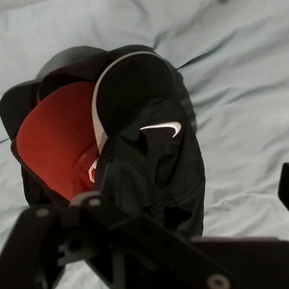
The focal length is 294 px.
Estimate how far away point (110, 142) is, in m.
0.295
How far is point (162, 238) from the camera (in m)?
0.088
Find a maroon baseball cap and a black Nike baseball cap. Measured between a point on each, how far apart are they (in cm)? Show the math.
Maroon baseball cap: pixel (57, 128), depth ≈ 32.3 cm
Black Nike baseball cap: pixel (151, 156), depth ≈ 33.9 cm
Gap across the image ≈ 10.8 cm
Depth gap = 33.9 − 32.3 = 1.6 cm
Straight-line distance = √(gap across the image² + depth gap²) = √(10.8² + 1.6²) = 10.9 cm
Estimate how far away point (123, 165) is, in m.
0.292
